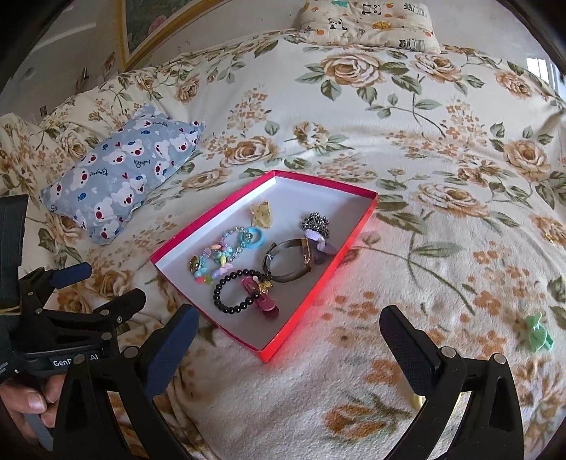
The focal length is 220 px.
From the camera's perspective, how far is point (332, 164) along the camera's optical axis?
497 millimetres

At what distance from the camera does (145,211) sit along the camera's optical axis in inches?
20.35

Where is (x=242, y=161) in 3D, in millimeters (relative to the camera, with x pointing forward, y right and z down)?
(597, -130, -238)

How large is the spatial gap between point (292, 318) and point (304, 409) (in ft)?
0.26

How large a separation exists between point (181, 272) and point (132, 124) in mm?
639

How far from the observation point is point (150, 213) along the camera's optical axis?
496mm

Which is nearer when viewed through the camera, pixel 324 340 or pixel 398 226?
pixel 324 340

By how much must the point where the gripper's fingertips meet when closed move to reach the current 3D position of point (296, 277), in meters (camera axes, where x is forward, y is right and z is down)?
(0.104, 0.009, 0.002)

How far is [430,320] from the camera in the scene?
16.2 cm

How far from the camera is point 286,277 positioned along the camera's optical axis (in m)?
0.23

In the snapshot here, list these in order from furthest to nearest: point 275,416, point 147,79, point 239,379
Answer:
point 147,79 → point 239,379 → point 275,416

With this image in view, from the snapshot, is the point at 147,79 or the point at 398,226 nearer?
the point at 398,226

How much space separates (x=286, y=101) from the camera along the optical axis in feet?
1.75

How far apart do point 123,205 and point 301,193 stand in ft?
1.61

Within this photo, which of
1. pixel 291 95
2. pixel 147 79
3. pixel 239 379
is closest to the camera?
pixel 239 379

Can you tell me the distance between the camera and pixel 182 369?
0.578ft

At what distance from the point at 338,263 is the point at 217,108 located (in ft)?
2.25

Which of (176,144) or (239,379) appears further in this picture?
(176,144)

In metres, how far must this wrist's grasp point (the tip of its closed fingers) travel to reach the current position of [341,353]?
0.08

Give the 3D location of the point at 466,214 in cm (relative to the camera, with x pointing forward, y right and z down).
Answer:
(26.6, 29.3, -4.6)

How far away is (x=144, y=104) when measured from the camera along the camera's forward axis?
2.042ft

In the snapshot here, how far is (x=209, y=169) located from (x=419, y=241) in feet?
1.98

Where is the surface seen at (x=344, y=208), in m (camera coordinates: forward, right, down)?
(0.334, 0.091, -0.054)

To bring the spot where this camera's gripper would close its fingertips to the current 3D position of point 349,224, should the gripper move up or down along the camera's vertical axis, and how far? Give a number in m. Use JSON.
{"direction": "up", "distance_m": 0.063}

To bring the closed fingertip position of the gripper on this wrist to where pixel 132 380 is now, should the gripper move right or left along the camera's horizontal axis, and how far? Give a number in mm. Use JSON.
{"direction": "left", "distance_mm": 52}

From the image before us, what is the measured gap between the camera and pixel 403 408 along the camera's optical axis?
106 millimetres

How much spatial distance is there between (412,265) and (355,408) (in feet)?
0.57
